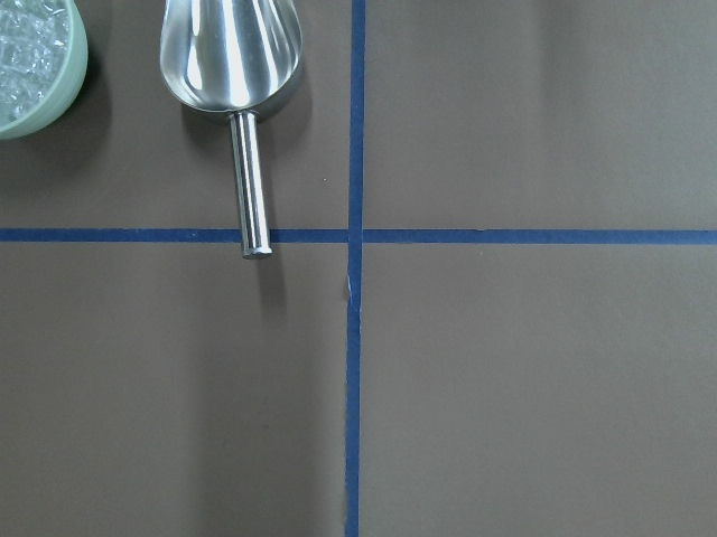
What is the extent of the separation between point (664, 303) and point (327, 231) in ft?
0.800

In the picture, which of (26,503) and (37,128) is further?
(26,503)

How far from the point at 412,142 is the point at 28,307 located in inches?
12.19

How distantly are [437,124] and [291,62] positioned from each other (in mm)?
111

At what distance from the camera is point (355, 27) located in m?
0.380

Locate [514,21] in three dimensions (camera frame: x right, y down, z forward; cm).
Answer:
(11.2, -17.8, 37.5)

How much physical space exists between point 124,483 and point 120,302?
132 millimetres

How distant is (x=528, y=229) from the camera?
0.370 meters

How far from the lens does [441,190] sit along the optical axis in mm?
373

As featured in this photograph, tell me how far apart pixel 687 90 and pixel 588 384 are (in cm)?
22.2

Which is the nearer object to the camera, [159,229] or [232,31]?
[232,31]

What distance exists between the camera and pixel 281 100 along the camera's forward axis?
0.346m

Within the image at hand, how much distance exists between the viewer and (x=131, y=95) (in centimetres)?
38.7

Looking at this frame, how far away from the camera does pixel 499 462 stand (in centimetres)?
36.4

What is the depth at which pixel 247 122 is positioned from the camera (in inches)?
13.13

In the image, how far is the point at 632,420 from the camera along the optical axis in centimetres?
36.2

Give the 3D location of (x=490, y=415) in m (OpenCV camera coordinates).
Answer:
(0.092, 0.105, 0.366)

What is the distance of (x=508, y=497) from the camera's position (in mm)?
363

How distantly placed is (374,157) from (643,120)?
193 mm

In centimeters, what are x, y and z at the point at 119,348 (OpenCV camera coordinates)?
(-17.7, 6.0, 38.1)
